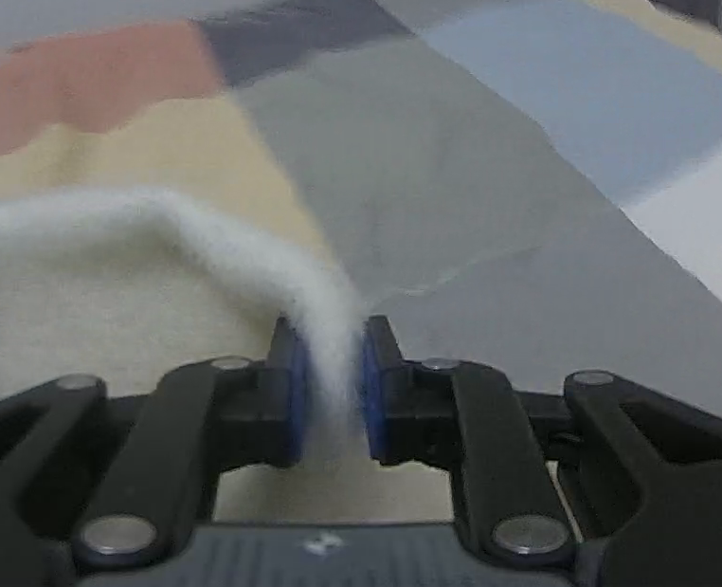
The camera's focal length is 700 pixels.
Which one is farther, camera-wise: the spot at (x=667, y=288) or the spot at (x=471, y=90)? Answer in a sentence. The farther one is the spot at (x=471, y=90).
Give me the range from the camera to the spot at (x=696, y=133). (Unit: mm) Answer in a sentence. The spot at (x=696, y=133) sits about 369 mm away.
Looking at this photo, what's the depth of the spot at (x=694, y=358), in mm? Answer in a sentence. Its depth is about 266 mm.
